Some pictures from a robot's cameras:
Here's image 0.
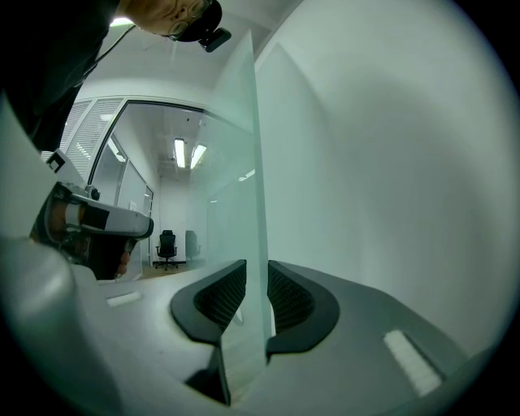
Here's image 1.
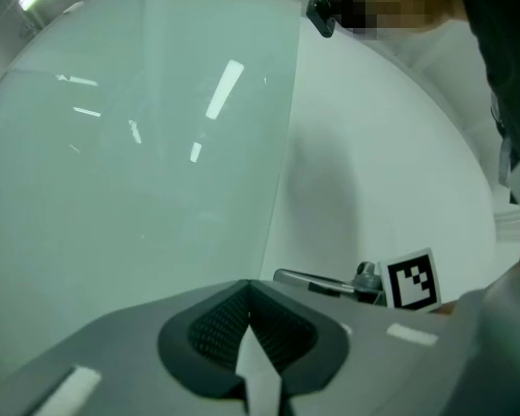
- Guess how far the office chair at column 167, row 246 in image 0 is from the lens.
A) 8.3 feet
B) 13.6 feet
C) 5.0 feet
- A) 8.3 feet
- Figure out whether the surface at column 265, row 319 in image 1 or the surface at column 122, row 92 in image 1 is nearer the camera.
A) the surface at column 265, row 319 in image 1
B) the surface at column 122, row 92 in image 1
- A) the surface at column 265, row 319 in image 1
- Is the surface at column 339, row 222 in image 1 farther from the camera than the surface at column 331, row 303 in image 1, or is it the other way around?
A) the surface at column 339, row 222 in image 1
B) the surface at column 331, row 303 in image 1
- A) the surface at column 339, row 222 in image 1
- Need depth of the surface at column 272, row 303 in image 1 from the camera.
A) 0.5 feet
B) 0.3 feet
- B) 0.3 feet
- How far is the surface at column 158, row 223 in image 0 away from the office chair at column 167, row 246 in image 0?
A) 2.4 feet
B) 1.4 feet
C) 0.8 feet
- A) 2.4 feet
